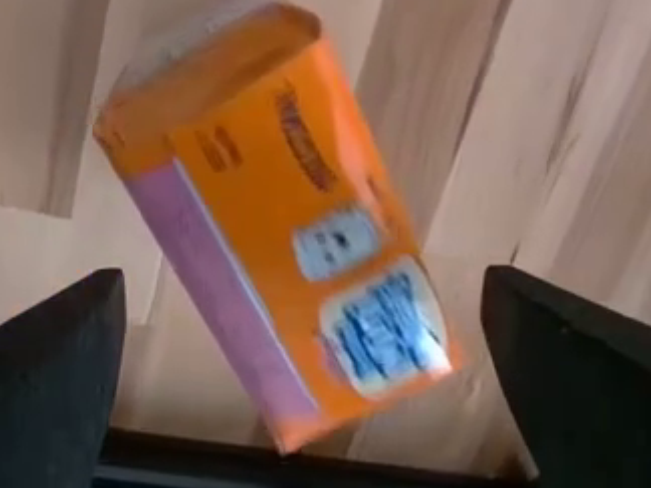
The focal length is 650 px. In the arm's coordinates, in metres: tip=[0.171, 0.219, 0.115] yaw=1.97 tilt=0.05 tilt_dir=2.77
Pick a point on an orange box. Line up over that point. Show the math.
Orange box: pixel (280, 211)
Going straight down, the gripper lands at: (312, 288)
Offset right in the picture ~ -0.006 m
Offset up in the picture ~ 0.013 m
Picture right, in the arm's axes = (cos(yaw), sin(yaw)) = (cos(1.97), sin(1.97)) = (-0.389, 0.921)
Picture up, in the arm's axes = (-sin(yaw), cos(yaw)) = (-0.921, -0.389)
Move = offset right * picture right + offset up * picture up = -0.006 * (-0.389, 0.921) + 0.013 * (-0.921, -0.389) = (-0.010, -0.011) m
Target = tip + move = (0.171, 0.219) + (-0.010, -0.011) = (0.161, 0.208) m
Length of the move = sqrt((-0.010)**2 + (-0.011)**2) = 0.015 m
Lined up before the move (within 0.02 m)? 0.015 < 0.02, so yes
